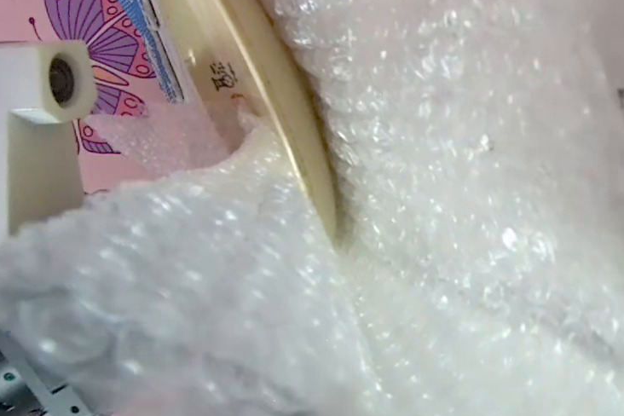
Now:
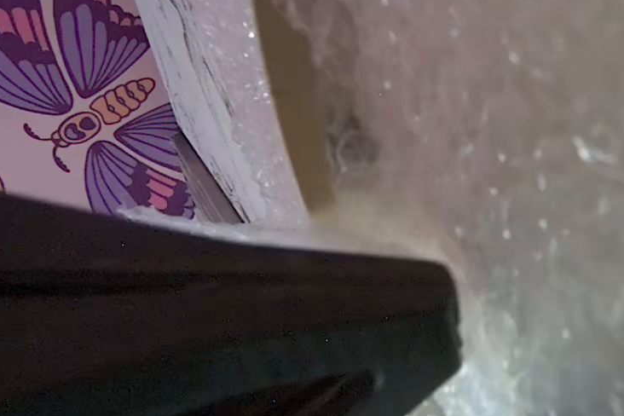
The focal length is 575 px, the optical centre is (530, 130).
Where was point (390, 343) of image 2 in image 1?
moved
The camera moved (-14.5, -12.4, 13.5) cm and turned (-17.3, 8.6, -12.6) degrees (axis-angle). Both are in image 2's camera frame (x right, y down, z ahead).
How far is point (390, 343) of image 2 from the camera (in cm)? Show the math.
In image 1: it moved, so can't triangulate
Estimated depth ≈ 8.7 cm
